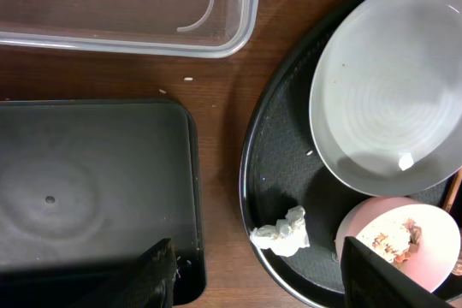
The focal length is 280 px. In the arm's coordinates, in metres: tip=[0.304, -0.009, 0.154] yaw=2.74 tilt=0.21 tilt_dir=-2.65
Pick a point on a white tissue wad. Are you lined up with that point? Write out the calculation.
White tissue wad: pixel (283, 236)
Spot straight below the gripper: (235, 139)
Gap right in the image ≈ 0.042 m
Gap up in the image ≈ -0.085 m
Image right, in the arm's axes = (cos(yaw), sin(yaw)) = (cos(2.74), sin(2.74)) = (-0.920, 0.391)
Image up, in the arm's axes = (-sin(yaw), cos(yaw)) = (-0.391, -0.920)
Move = gap right · image right + gap up · image up = 0.042 · (-0.920, 0.391) + (-0.085) · (-0.391, -0.920) = (-0.005, 0.095) m
New position = tip + move = (0.304, -0.009) + (-0.005, 0.095) = (0.299, 0.086) m
Distance to move = √((-0.005)² + 0.095²) = 0.095 m
Lined up (within 0.02 m)? 0.095 ≥ 0.02, so no
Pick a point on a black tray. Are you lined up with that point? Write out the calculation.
Black tray: pixel (287, 180)
Spot straight below the gripper: (235, 139)
Gap right in the image ≈ 0.050 m
Gap up in the image ≈ -0.041 m
Image right, in the arm's axes = (cos(yaw), sin(yaw)) = (cos(2.74), sin(2.74)) = (-0.920, 0.391)
Image up, in the arm's axes = (-sin(yaw), cos(yaw)) = (-0.391, -0.920)
Move = gap right · image right + gap up · image up = 0.050 · (-0.920, 0.391) + (-0.041) · (-0.391, -0.920) = (-0.030, 0.057) m
New position = tip + move = (0.304, -0.009) + (-0.030, 0.057) = (0.274, 0.048) m
Distance to move = √((-0.030)² + 0.057²) = 0.064 m
Lined up (within 0.02 m)? 0.064 ≥ 0.02, so no
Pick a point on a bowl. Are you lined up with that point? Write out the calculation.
Bowl: pixel (411, 82)
Spot straight below the gripper: (235, 139)
Gap right in the image ≈ 0.160 m
Gap up in the image ≈ 0.052 m
Image right, in the arm's axes = (cos(yaw), sin(yaw)) = (cos(2.74), sin(2.74)) = (-0.920, 0.391)
Image up, in the arm's axes = (-sin(yaw), cos(yaw)) = (-0.391, -0.920)
Move = gap right · image right + gap up · image up = 0.160 · (-0.920, 0.391) + 0.052 · (-0.391, -0.920) = (-0.168, 0.015) m
New position = tip + move = (0.304, -0.009) + (-0.168, 0.015) = (0.136, 0.006) m
Distance to move = √((-0.168)² + 0.015²) = 0.169 m
Lined up (within 0.02 m)? 0.169 ≥ 0.02, so no
